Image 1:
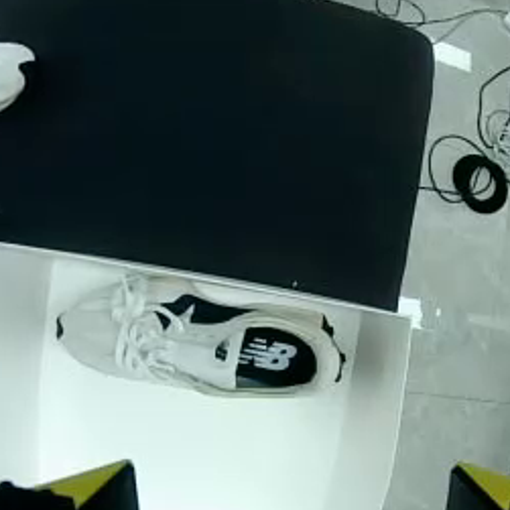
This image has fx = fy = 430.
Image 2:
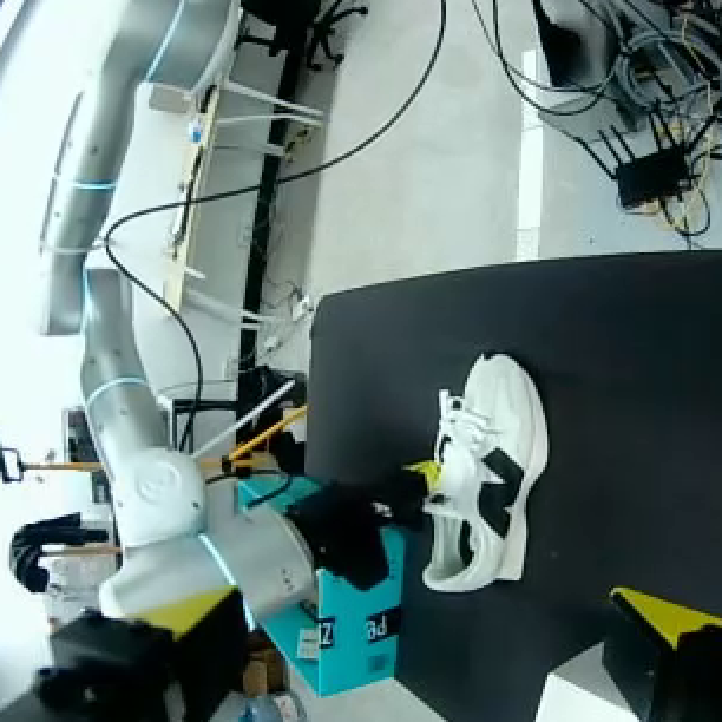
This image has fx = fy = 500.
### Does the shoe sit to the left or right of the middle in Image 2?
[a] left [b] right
[b] right

